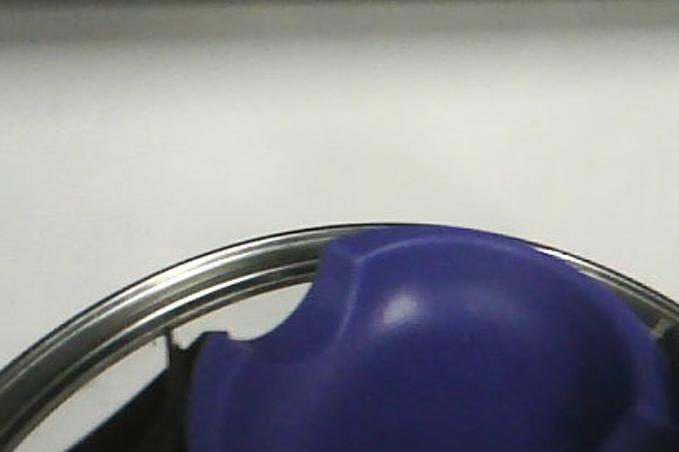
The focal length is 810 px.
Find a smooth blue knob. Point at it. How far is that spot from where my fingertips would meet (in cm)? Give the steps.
Where the fingertips would meet: pixel (435, 393), depth: about 11.6 cm
Smooth blue knob: pixel (454, 421), depth: about 10.8 cm
Ahead = object depth - fingertip depth = 10.8 - 11.6 = -0.8 cm
Right of the fingertips: about 0.3 cm
Down from the fingertips: about 0.1 cm
Distance = sqrt(ahead^2 + right^2 + down^2) = sqrt((-0.8)^2 + 0.3^2 + 0.1^2) = 0.9 cm
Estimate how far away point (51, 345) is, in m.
0.150
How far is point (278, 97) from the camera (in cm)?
39.9
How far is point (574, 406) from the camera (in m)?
0.107
